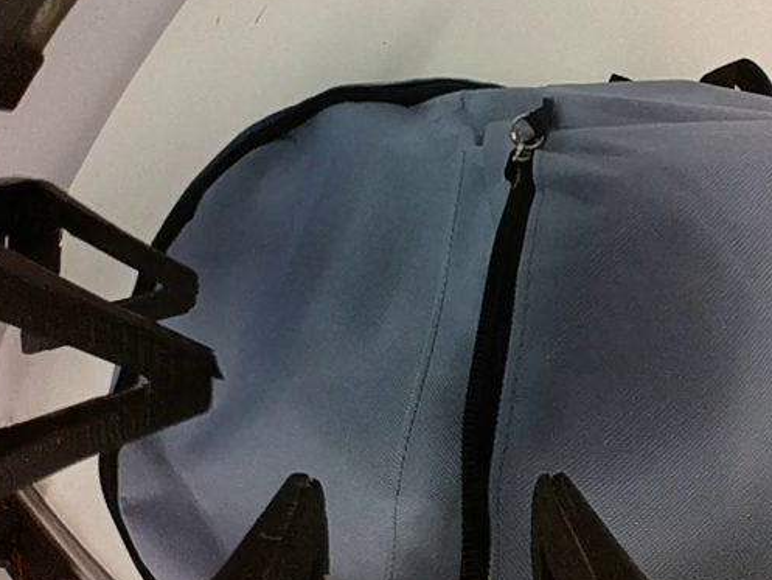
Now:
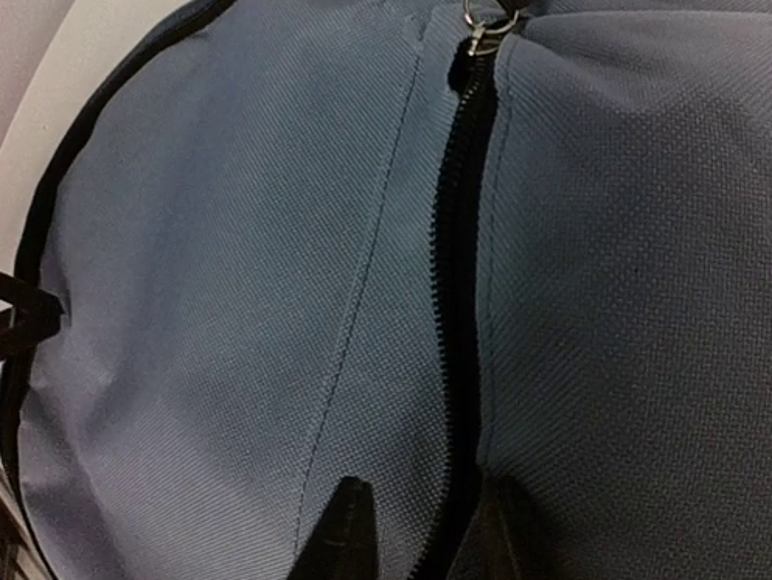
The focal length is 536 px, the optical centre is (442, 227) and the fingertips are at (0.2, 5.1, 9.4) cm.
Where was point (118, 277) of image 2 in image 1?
[230, 318]
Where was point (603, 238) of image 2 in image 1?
[609, 270]
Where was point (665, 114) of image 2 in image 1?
[646, 188]
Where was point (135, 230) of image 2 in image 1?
[243, 283]
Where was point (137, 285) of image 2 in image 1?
[248, 327]
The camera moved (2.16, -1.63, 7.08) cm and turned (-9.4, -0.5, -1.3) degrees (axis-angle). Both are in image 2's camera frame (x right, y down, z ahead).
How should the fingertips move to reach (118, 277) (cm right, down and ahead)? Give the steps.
Same point in image 1: (230, 318)
Lens distortion: too large to triangulate
Estimated depth ≈ 17.8 cm
Right of the camera ≈ -12.3 cm
Down from the camera ≈ 1.9 cm
From the fingertips = (right, down, depth) - fingertips = (-12.3, 1.9, 17.8) - (0.2, 5.1, 9.4) = (-12.5, -3.2, 8.4) cm
Would the fingertips close on that exact spot? no
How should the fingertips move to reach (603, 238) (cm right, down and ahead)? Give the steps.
Same point in image 1: (609, 270)
Lens distortion: small
Without the rotation = (609, 270) rotated by (9.4, 0.5, 1.3) degrees = (614, 186)
Shift in y = 186 - 238 = -52 px
Pixels from centre = 186 - 227 = -41 px
Depth = (focal length × move down - pixels from centre × move ahead) / shift = (536 × (-1.63) - (-41) × 7.08) / (-52) = (-873.68 - (-290.28)) / (-52) = -583.4 / (-52) = 11.2 cm
Right of the camera = (x - centre x) × depth / focal length = (603 - 442) × 11.2 / 536 = 3.4 cm
Down from the camera = (y - centre y) × depth / focal length = (238 - 227) × 11.2 / 536 = 0.2 cm
From the fingertips = (right, down, depth) - fingertips = (3.4, 0.2, 11.2) - (0.2, 5.1, 9.4) = (3.2, -4.9, 1.8) cm
Would the fingertips close on that exact spot? no
